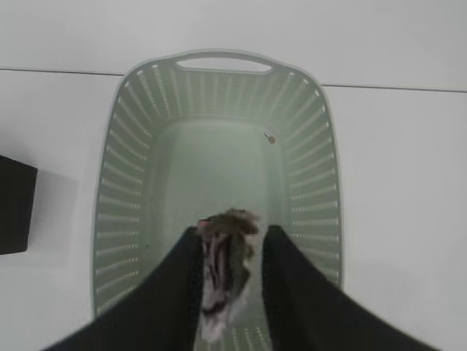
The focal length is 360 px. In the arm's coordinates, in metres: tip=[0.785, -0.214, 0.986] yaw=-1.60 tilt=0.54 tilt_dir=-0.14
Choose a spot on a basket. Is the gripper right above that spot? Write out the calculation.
Basket: at (205, 140)
Spot straight below the gripper: (212, 214)
Error right in the image ≈ -0.007 m
Error up in the image ≈ 0.067 m
Image right, in the arm's axes = (cos(yaw), sin(yaw)) = (cos(-1.60), sin(-1.60)) = (-0.029, -1.000)
Image up, in the arm's axes = (-sin(yaw), cos(yaw)) = (1.000, -0.029)
Move = error right × image right + error up × image up = -0.007 × (-0.029, -1.000) + 0.067 × (1.000, -0.029) = (0.067, 0.005) m
Goal = tip + move = (0.785, -0.214) + (0.067, 0.005) = (0.852, -0.209) m
Distance to move = √(0.067² + 0.005²) = 0.067 m
Lined up (within 0.02 m)? 0.067 ≥ 0.02, so no
